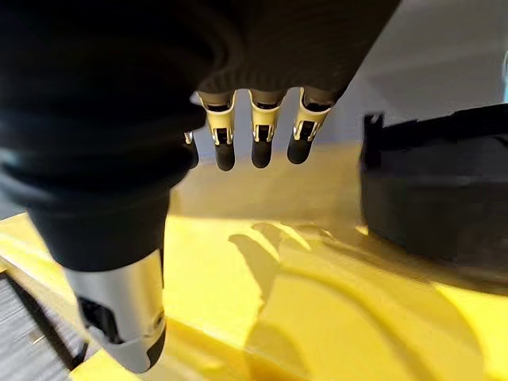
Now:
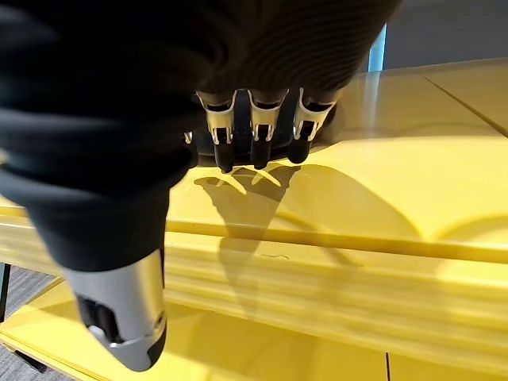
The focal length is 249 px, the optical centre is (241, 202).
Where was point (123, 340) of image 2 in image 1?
on the gripper
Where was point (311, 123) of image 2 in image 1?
on the gripper
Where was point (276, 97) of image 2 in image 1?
on the gripper
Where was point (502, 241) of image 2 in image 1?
out of view
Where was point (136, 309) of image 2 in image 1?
on the gripper
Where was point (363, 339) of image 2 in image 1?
out of view
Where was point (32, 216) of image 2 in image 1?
on the gripper
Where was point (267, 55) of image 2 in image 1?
on the gripper
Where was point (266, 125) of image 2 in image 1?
on the gripper
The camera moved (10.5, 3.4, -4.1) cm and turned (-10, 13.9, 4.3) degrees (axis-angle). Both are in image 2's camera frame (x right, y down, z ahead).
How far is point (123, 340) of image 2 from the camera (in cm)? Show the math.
In image 1: it moves with the camera, so can't triangulate
Estimated depth ≈ 7.3 cm
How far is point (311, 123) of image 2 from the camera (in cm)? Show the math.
In image 1: it moves with the camera, so can't triangulate
Estimated depth ≈ 13.5 cm
